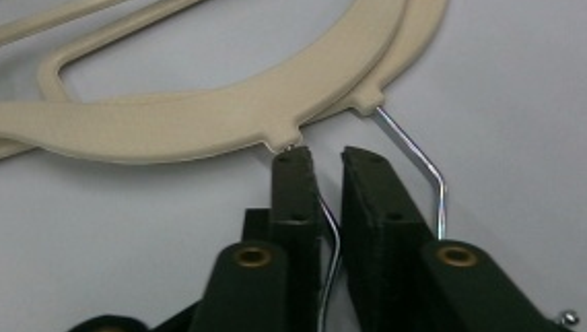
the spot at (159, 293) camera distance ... 4 in.
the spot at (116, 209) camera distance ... 4 in.
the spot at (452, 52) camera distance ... 5 in.
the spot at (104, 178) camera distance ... 5 in.
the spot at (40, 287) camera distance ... 4 in.
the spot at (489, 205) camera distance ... 4 in.
